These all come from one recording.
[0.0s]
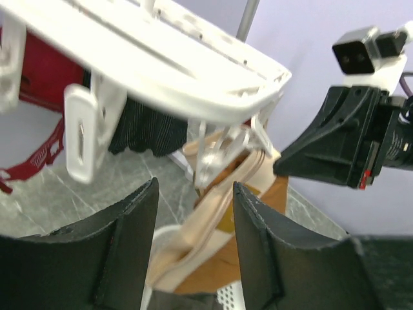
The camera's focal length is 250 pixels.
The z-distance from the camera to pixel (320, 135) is 25 cm.
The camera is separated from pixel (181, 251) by 28 cm.
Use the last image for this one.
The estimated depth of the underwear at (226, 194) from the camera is 25 cm.
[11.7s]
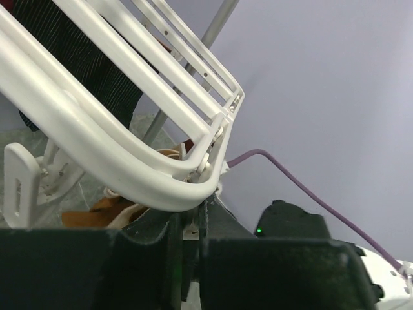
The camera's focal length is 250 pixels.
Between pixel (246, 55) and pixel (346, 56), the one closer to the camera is pixel (346, 56).
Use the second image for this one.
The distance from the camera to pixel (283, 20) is 66 cm.
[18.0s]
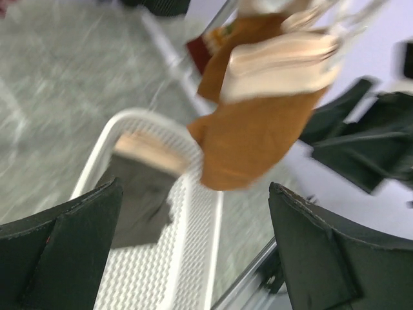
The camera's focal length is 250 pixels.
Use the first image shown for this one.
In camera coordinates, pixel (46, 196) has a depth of 56 cm.
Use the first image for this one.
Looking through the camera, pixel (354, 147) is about 25 cm away.
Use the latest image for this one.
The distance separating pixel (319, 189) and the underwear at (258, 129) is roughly 68 cm.
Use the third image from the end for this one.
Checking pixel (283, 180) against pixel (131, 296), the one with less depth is pixel (131, 296).
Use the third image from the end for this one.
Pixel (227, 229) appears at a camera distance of 26 cm.
